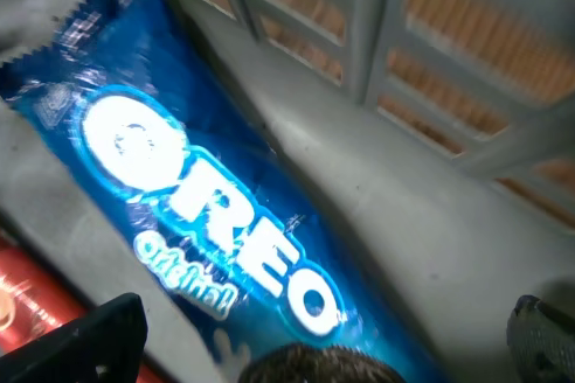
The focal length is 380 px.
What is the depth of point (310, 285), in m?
0.101
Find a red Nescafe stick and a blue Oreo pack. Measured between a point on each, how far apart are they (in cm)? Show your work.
Red Nescafe stick: at (15, 304), depth ≈ 12.2 cm
Blue Oreo pack: at (123, 101), depth ≈ 10.2 cm
Offset across the image ≈ 7.7 cm
Depth offset = 12.2 - 10.2 = 2.0 cm
Straight-line distance = sqrt(offset across the image^2 + depth offset^2) = sqrt(7.7^2 + 2.0^2) = 8.0 cm
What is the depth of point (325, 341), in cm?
10.0
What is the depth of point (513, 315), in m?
0.094
